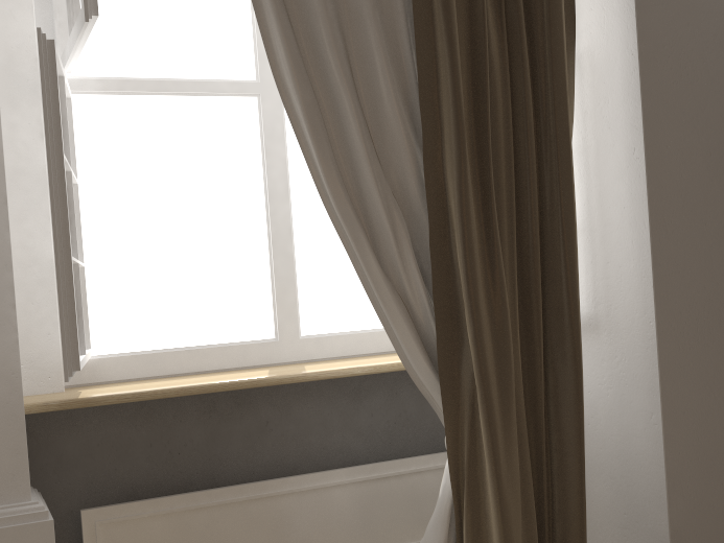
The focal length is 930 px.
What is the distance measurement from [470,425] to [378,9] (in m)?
1.19

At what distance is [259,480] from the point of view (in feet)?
10.4

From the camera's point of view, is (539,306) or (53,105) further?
(539,306)

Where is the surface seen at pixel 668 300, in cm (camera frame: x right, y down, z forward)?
(91, 9, 277)

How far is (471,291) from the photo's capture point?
2.52 meters

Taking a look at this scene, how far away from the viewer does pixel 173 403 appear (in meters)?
3.06

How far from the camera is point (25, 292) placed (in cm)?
289

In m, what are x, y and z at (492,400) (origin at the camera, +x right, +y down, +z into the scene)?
(0.36, 0.35, 2.52)

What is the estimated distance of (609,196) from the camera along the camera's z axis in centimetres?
291

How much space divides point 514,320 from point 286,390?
2.99 feet

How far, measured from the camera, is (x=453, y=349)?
8.53ft

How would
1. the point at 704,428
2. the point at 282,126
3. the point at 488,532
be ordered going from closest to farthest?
1. the point at 488,532
2. the point at 704,428
3. the point at 282,126

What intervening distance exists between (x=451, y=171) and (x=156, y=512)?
4.65ft

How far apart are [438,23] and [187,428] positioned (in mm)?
1528

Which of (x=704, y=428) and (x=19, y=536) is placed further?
(x=704, y=428)

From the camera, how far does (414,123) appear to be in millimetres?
2652

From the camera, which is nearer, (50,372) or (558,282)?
(558,282)

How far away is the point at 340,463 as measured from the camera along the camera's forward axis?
3291 mm

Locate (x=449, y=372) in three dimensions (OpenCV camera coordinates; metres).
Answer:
(0.25, 0.28, 2.59)

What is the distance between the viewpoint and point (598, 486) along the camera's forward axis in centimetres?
304

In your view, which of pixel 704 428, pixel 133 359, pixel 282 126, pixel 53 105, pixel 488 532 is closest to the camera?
pixel 53 105

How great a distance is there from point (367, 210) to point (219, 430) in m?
1.01

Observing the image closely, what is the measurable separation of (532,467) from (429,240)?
0.76 meters
